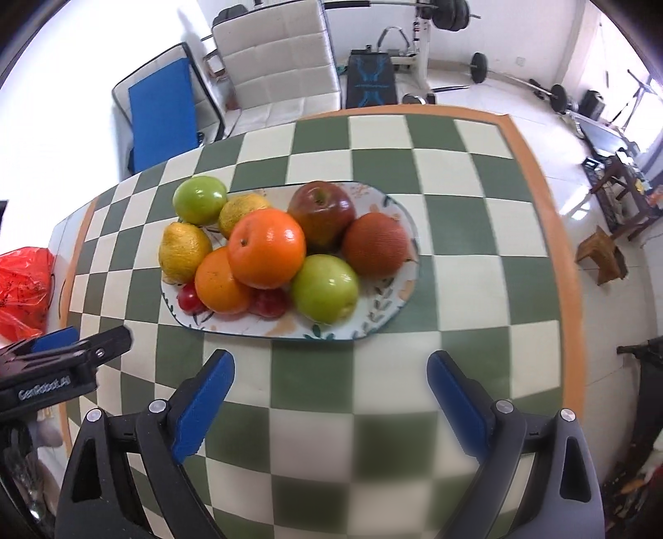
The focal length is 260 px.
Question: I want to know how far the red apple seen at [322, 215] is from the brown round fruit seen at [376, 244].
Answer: 0.049m.

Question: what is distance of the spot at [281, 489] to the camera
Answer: 0.192m.

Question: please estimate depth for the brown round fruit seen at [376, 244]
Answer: 0.191m.

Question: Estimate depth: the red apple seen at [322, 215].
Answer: 0.200m.

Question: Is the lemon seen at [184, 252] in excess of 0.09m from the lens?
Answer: Yes.

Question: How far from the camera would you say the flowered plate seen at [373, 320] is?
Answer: 0.210m.

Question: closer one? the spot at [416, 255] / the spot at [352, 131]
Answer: The spot at [416, 255].

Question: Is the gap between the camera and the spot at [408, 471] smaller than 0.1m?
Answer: No.

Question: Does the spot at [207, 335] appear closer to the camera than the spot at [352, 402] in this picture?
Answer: No.

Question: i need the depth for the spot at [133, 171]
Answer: 0.781m.

